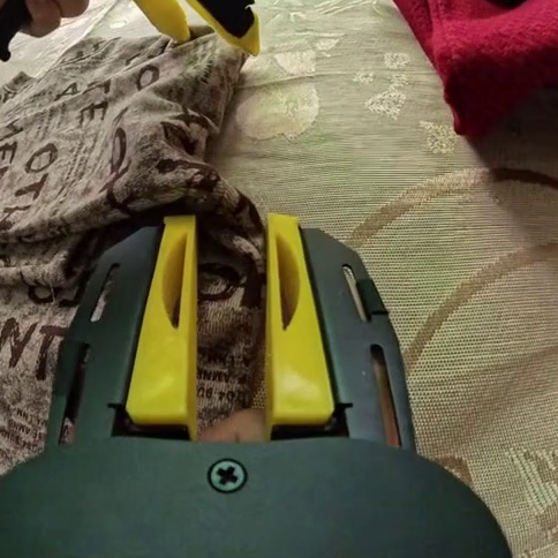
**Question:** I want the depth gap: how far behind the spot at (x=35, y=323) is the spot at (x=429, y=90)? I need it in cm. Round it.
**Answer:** 5

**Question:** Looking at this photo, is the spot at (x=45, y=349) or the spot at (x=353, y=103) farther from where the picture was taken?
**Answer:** spot at (x=353, y=103)

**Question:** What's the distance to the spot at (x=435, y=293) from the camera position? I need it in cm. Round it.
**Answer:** 19

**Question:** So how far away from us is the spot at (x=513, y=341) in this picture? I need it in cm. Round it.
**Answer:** 17

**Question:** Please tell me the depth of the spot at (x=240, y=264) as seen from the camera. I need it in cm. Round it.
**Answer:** 20

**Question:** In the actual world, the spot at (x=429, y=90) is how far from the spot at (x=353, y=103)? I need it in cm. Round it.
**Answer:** 8

